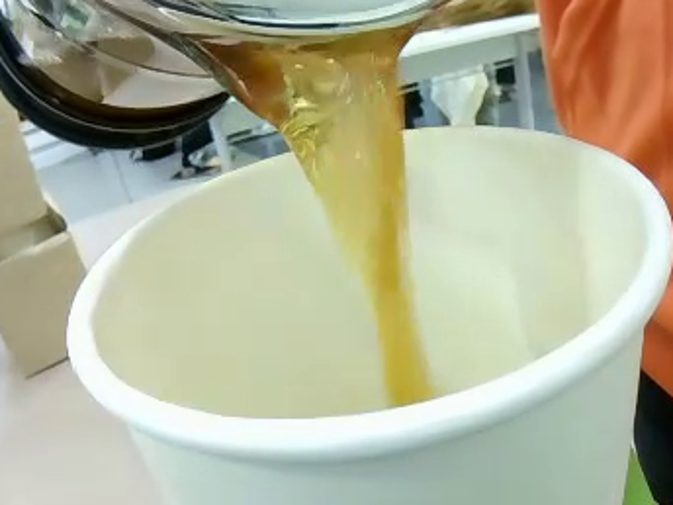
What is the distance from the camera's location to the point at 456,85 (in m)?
2.891

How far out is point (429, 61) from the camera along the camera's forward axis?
5.718 feet

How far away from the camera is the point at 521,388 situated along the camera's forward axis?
68 mm

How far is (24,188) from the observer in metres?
0.564

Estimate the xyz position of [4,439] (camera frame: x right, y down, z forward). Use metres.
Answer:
(-0.225, 0.123, 0.434)

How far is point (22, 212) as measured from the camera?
569mm

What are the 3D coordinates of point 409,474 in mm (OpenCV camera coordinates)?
(7, 22, 69)

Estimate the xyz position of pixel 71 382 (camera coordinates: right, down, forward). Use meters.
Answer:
(-0.193, 0.093, 0.489)

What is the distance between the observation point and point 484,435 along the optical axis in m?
0.068

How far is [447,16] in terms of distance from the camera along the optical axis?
1927mm

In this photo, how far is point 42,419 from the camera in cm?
45.0

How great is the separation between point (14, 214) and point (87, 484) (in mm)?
284

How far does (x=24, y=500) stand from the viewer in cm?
37.1

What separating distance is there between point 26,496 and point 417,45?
154.3cm
